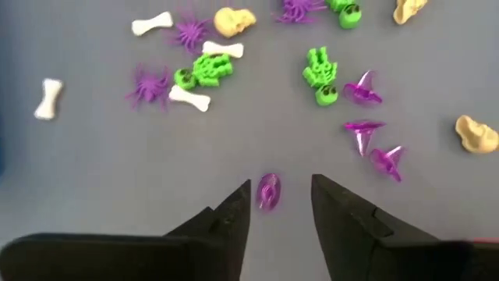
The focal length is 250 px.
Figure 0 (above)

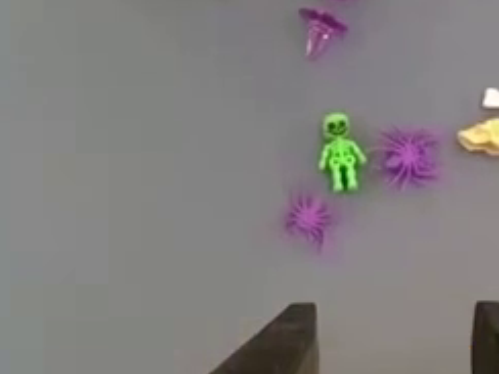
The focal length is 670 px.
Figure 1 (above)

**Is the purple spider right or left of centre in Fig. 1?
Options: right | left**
right

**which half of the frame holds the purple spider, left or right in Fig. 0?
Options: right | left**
left

